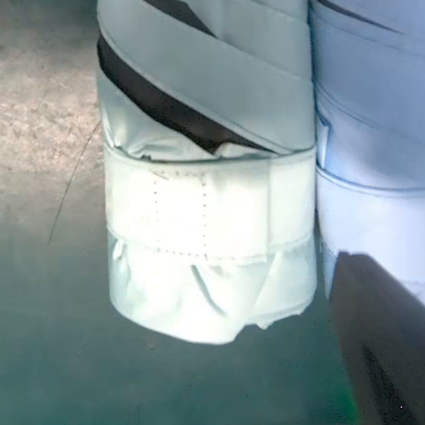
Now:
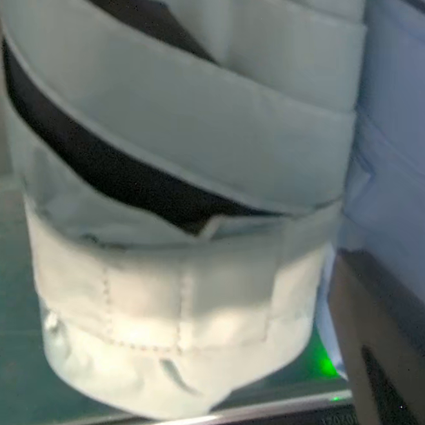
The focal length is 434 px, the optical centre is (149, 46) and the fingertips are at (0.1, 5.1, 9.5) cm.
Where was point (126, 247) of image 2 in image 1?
[168, 162]
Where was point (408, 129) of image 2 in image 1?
[343, 89]
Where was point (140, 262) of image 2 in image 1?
[177, 173]
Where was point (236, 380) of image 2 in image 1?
[251, 306]
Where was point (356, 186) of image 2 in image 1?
[322, 141]
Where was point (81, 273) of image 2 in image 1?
[139, 188]
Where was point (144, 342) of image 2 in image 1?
[180, 248]
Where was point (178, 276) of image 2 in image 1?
[202, 185]
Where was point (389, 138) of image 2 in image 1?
[334, 98]
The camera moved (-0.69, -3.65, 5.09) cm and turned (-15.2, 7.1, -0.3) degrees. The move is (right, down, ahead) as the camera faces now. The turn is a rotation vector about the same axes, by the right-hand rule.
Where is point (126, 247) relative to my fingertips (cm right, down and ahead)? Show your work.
Same point in image 1: (168, 162)
Lens distortion: small
Corrected for the turn = (168, 162) rotated by (15.2, -7.1, 0.3) degrees = (114, 44)
Parallax in y = 44 - 247 = -203 px
Pixels from centre = 44 - 46 = -2 px
Depth = (focal length × move down - pixels from centre × move ahead) / parallax = (434 × (-3.65) - (-2) × 5.09) / (-203) = (-1584.1 - (-10.18)) / (-203) = -1573.92 / (-203) = 7.8 cm
Right of the camera ≈ -0.4 cm
Down from the camera ≈ 3.3 cm
Offset = (right, down, depth) - fingertips = (-0.4, 3.3, 7.8) - (0.1, 5.1, 9.5) = (-0.5, -1.8, -1.7) cm
Between the fingers? no
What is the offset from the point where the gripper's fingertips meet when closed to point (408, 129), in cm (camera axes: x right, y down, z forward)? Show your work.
Same point in image 1: (343, 89)
Lens distortion: small
Corrected for the turn = (343, 89) rotated by (15.2, -7.1, 0.3) degrees = (283, -26)
Parallax in y = -26 - 129 = -155 px
Pixels from centre = -26 - 46 = -72 px
Depth = (focal length × move down - pixels from centre × move ahead) / parallax = (434 × (-3.65) - (-72) × 5.09) / (-155) = (-1584.1 - (-366.48)) / (-155) = -1217.62 / (-155) = 7.9 cm
Right of the camera = (x - centre x) × depth / focal length = (408 - 149) × 7.9 / 434 = 4.7 cm
Down from the camera = (y - centre y) × depth / focal length = (129 - 46) × 7.9 / 434 = 1.5 cm
Offset = (right, down, depth) - fingertips = (4.7, 1.5, 7.9) - (0.1, 5.1, 9.5) = (4.6, -3.6, -1.6) cm
Between the fingers? no
